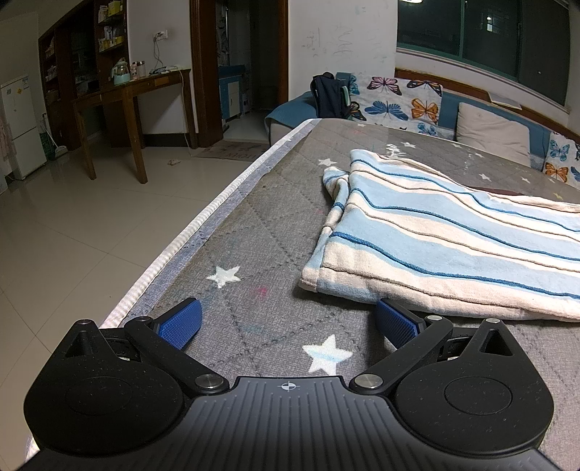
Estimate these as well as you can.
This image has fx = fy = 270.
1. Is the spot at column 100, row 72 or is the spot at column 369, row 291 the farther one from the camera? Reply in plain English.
Farther: the spot at column 100, row 72
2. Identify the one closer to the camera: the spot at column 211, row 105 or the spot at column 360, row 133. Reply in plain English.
Going with the spot at column 360, row 133.
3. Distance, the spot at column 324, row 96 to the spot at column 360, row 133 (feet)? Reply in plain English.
roughly 3 ft
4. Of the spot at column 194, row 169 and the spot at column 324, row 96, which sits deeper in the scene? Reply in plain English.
The more distant is the spot at column 194, row 169.
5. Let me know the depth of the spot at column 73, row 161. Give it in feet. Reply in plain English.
The spot at column 73, row 161 sits about 8 ft away.
